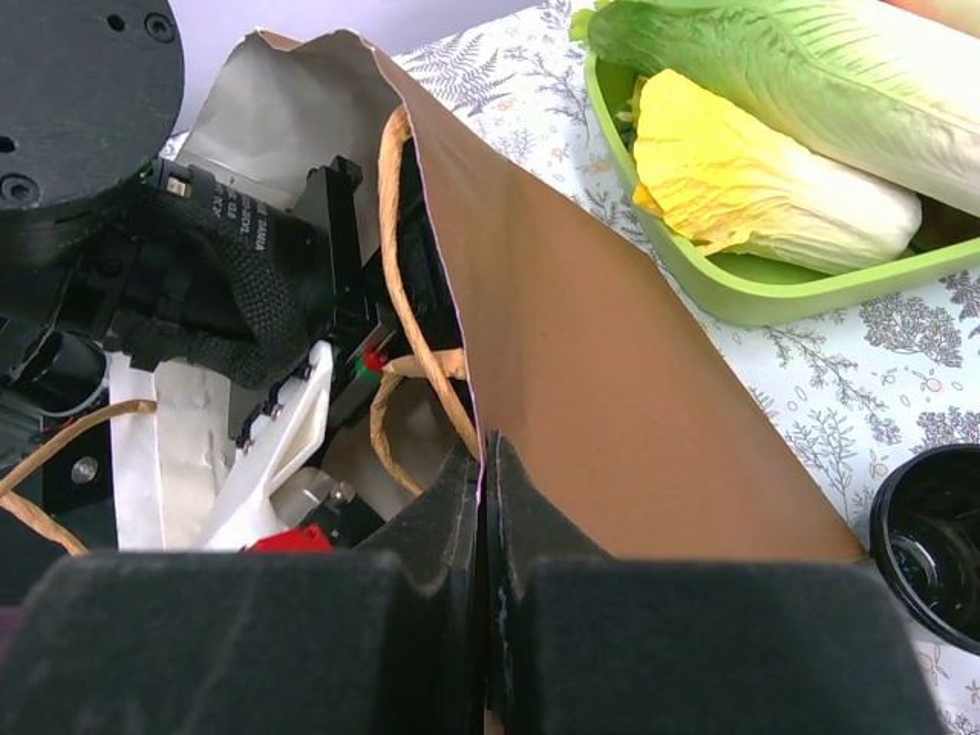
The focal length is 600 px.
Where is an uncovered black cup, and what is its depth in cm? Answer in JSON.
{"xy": [927, 504], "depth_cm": 30.2}
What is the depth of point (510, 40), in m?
0.593
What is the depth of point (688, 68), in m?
0.373
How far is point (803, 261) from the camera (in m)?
0.394
